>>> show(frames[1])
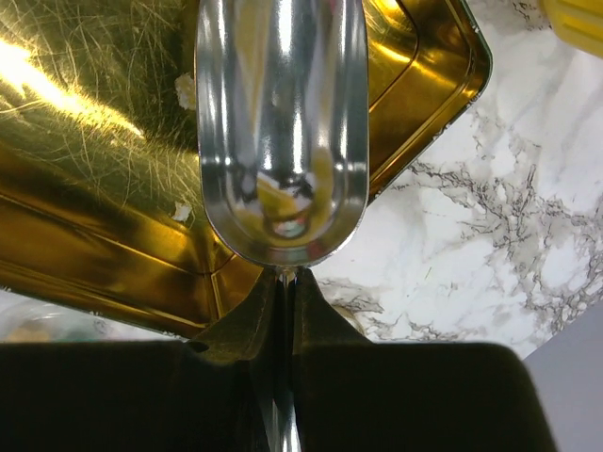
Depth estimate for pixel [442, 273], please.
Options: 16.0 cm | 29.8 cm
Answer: 29.8 cm
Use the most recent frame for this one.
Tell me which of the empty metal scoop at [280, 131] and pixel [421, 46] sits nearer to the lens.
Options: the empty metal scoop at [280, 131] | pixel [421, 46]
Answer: the empty metal scoop at [280, 131]
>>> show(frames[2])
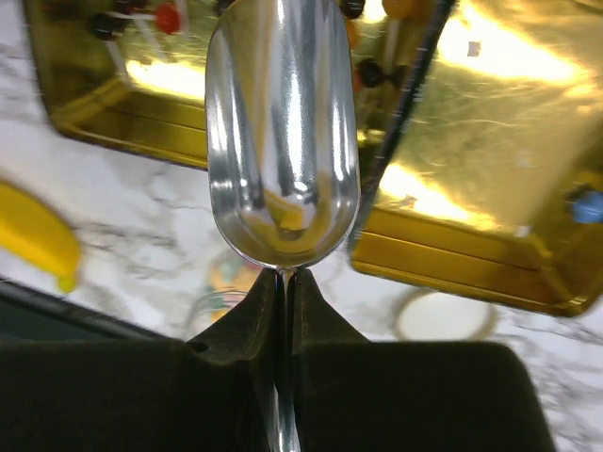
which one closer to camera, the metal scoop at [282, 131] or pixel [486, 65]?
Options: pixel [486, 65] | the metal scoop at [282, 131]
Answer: the metal scoop at [282, 131]
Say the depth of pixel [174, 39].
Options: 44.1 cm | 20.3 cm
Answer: 20.3 cm
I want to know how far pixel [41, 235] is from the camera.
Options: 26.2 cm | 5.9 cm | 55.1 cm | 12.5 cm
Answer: 26.2 cm
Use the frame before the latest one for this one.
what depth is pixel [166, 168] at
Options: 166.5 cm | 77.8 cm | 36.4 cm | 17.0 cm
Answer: 17.0 cm
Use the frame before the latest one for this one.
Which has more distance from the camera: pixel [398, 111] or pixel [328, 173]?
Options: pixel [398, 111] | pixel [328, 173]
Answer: pixel [398, 111]
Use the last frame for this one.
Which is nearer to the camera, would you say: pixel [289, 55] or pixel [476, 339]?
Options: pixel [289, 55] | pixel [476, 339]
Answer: pixel [289, 55]
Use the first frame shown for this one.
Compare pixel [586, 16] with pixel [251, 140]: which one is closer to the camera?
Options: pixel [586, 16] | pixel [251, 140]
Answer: pixel [251, 140]
